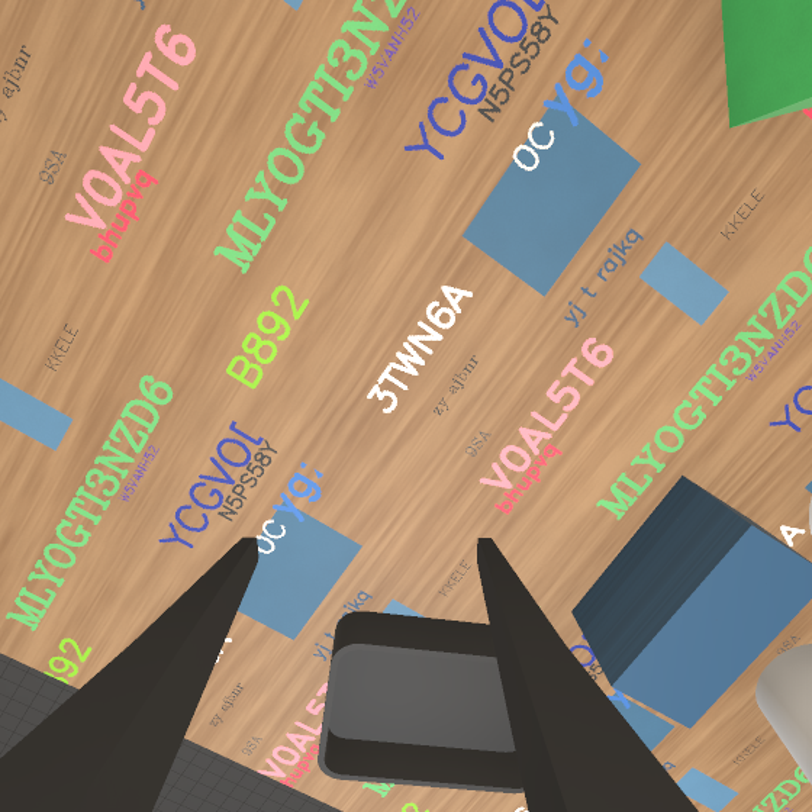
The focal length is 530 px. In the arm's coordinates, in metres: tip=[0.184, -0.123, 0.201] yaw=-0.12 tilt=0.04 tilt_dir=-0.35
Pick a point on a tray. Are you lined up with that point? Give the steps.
Tray: at (416, 705)
Going straight down, the gripper lands at: (374, 427)
Gap right in the image ≈ 0.021 m
Gap up in the image ≈ -0.159 m
Image right, in the arm's axes = (cos(yaw), sin(yaw)) = (cos(-0.12), sin(-0.12)) = (0.993, -0.120)
Image up, in the arm's axes = (-sin(yaw), cos(yaw)) = (0.120, 0.993)
Move = gap right × image right + gap up × image up = 0.021 × (0.993, -0.120) + (-0.159) × (0.120, 0.993) = (0.002, -0.160) m
New position = tip + move = (0.184, -0.123) + (0.002, -0.160) = (0.186, -0.283) m
Length of the move = √(0.002² + (-0.160)²) = 0.160 m
Lined up (within 0.02 m)? 0.160 ≥ 0.02, so no
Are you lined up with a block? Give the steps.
Block: at (690, 603)
Going straight down, the gripper lands at: (374, 427)
Gap right in the image ≈ 0.132 m
Gap up in the image ≈ -0.063 m
Image right, in the arm's axes = (cos(yaw), sin(yaw)) = (cos(-0.12), sin(-0.12)) = (0.993, -0.120)
Image up, in the arm's axes = (-sin(yaw), cos(yaw)) = (0.120, 0.993)
Move = gap right × image right + gap up × image up = 0.132 × (0.993, -0.120) + (-0.063) × (0.120, 0.993) = (0.124, -0.078) m
New position = tip + move = (0.184, -0.123) + (0.124, -0.078) = (0.308, -0.201) m
Length of the move = √(0.124² + (-0.078)²) = 0.146 m
Lined up (within 0.02 m)? 0.146 ≥ 0.02, so no
